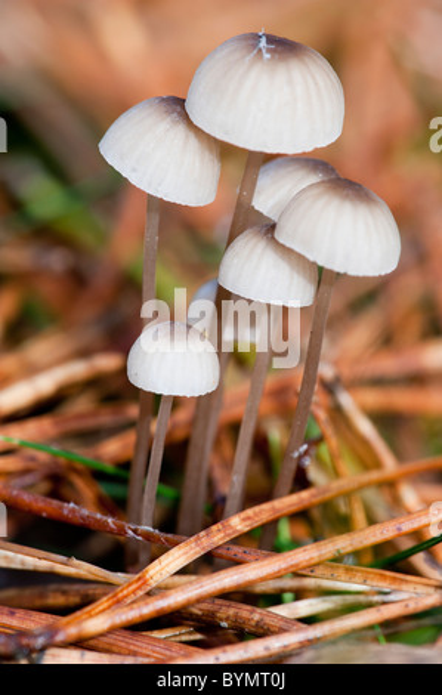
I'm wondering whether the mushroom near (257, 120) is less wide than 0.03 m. Yep.
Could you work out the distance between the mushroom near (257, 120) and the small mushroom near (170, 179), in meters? My estimate is 0.013 m.
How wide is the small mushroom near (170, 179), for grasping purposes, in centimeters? It's about 1.4 cm across.
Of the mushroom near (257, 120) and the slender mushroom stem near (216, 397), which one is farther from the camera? Farther: the slender mushroom stem
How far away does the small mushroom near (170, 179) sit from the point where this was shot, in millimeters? Looks like 131 mm.
